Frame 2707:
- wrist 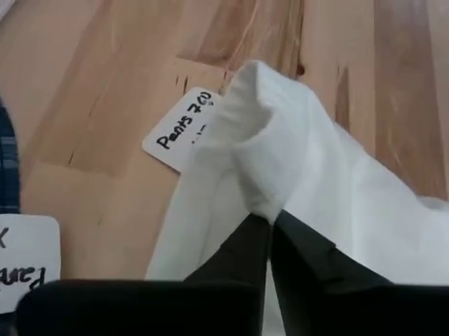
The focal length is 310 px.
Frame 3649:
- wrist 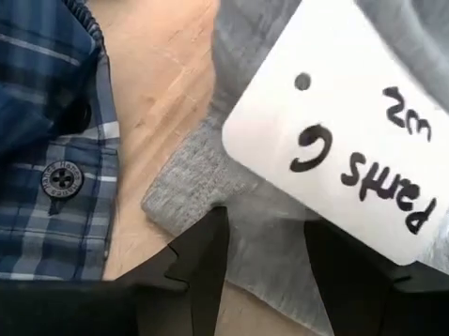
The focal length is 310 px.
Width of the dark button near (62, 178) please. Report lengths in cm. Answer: 1.3 cm
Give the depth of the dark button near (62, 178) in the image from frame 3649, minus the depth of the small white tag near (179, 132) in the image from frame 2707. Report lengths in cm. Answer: -6.2 cm
